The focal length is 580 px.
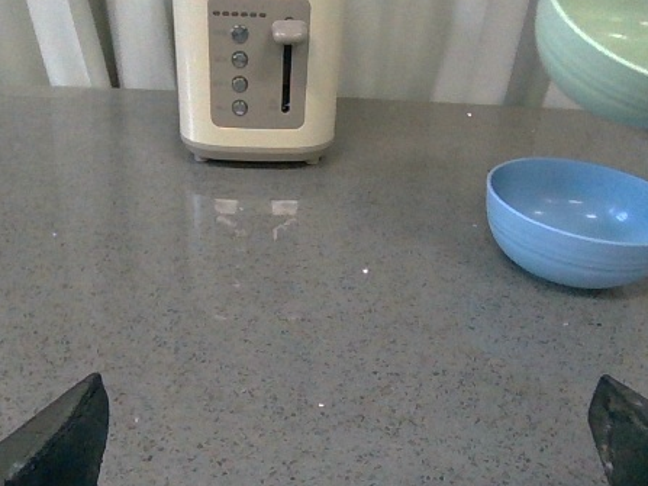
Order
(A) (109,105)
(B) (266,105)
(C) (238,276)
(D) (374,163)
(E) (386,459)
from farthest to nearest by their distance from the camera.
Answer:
(A) (109,105), (D) (374,163), (B) (266,105), (C) (238,276), (E) (386,459)

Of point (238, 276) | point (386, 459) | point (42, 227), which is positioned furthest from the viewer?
point (42, 227)

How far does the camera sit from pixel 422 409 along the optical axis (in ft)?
0.984

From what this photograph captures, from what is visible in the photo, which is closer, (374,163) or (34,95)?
(374,163)

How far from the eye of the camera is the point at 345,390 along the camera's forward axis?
1.010 ft

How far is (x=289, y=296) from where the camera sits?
37.9cm

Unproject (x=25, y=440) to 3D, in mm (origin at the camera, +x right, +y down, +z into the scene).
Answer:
(-41, 27, 76)

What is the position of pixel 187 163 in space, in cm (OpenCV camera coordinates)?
(-13.3, -7.7, 56.3)

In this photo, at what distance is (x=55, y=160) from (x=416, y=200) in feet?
1.139

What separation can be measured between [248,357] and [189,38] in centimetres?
30.1

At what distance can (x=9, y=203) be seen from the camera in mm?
467

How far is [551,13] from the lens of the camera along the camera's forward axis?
341 millimetres

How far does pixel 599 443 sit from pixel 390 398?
0.212m

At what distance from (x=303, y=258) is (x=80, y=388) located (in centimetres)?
33.5

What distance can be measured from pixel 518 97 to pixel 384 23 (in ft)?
0.706

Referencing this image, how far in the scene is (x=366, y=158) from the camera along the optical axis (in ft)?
1.974

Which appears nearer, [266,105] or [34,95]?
[266,105]

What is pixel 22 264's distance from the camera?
38.8cm

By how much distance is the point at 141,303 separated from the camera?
36.0 centimetres

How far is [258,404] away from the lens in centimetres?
29.4

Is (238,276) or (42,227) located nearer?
(238,276)

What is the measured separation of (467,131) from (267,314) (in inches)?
17.39

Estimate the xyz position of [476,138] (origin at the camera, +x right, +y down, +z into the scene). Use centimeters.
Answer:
(17.6, -12.0, 69.0)
